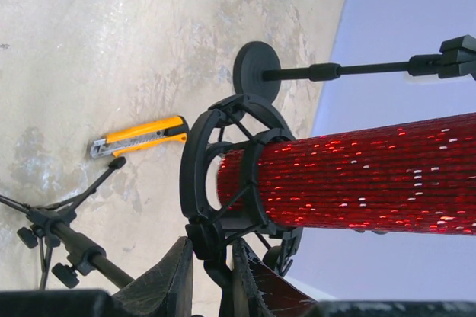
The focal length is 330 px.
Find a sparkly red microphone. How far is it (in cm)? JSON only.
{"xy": [432, 176], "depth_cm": 10.2}
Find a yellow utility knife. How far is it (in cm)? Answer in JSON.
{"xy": [143, 136], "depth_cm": 42.4}
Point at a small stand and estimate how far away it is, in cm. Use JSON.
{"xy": [461, 60], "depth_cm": 32.0}
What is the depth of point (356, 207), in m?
0.12
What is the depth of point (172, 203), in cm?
48.6
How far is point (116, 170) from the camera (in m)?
0.42
